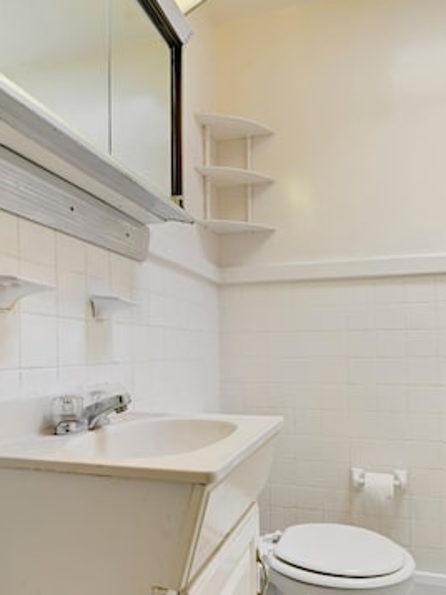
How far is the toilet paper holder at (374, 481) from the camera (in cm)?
191.3
